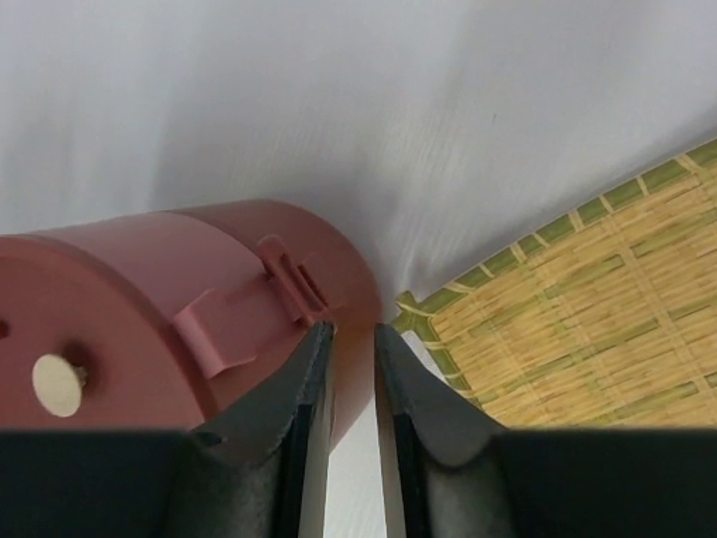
lens-to-point at [390, 213] distance (meters): 0.295
the point at [69, 405] depth value (meters): 0.173
depth to the point at [371, 448] (meters): 0.329
camera-to-point at [524, 74] distance (meters): 0.257
